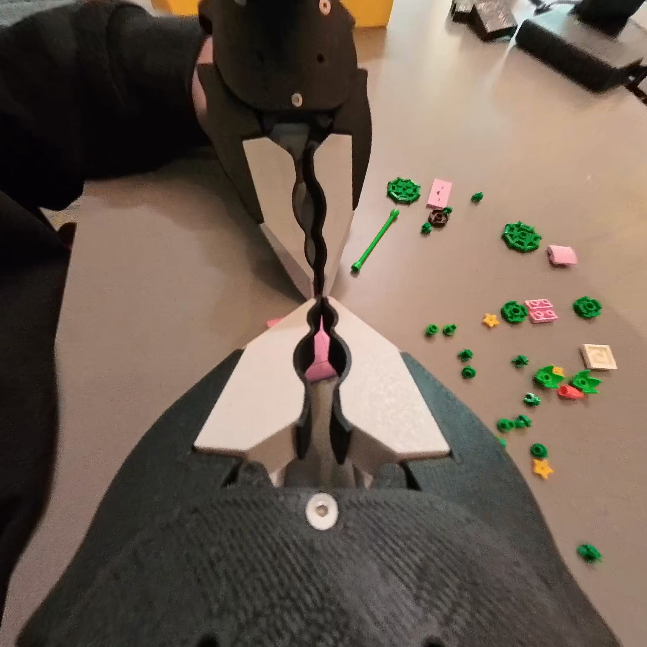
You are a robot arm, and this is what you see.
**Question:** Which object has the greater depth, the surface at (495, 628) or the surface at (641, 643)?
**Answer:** the surface at (641, 643)

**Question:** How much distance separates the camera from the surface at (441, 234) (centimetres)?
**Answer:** approx. 22 centimetres

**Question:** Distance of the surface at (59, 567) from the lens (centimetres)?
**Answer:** approx. 13 centimetres

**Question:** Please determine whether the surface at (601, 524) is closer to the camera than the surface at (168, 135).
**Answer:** yes

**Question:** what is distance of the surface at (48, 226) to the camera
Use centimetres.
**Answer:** approx. 21 centimetres

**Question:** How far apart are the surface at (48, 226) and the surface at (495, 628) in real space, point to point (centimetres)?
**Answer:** approx. 31 centimetres

